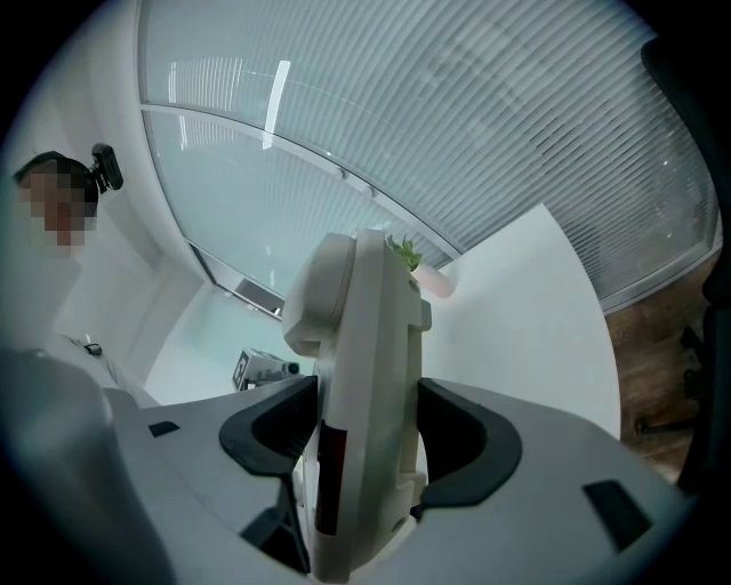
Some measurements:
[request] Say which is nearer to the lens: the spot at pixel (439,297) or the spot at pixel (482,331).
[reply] spot at pixel (482,331)
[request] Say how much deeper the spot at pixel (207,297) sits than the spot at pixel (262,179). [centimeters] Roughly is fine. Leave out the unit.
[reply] 118
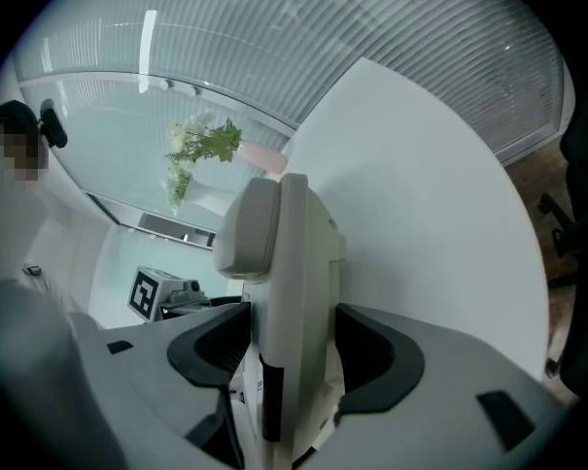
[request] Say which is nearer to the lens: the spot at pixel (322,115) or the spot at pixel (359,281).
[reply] spot at pixel (359,281)
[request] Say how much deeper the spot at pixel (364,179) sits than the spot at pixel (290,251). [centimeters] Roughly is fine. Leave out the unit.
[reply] 7
